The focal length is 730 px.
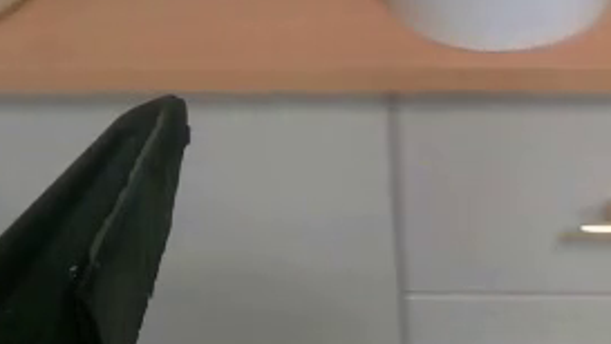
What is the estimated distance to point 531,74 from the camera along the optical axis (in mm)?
399

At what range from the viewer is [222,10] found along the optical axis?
0.48 meters

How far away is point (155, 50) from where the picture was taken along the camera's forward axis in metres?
0.45

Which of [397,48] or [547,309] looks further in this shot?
[547,309]

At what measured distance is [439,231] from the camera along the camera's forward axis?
1.721 feet

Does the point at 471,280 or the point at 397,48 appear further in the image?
the point at 471,280

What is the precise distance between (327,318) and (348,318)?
18 millimetres

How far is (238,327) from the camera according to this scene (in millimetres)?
655

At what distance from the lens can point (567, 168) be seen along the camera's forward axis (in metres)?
0.47

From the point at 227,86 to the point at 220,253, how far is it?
185mm

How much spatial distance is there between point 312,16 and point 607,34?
0.599 ft

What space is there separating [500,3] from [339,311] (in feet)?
1.05

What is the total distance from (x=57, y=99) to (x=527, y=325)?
402mm

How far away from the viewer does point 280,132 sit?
18.54 inches

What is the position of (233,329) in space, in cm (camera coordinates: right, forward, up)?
(-5.9, 65.9, -13.7)

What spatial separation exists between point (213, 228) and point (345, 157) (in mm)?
130

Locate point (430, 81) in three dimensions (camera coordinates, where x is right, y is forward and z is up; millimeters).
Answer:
(73, 411, 52)

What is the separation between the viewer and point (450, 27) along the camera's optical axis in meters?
0.41

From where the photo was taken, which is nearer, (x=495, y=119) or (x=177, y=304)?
(x=495, y=119)

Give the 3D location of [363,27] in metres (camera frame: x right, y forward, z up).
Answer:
(0.037, 0.445, 0.089)

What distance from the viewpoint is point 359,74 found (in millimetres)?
417
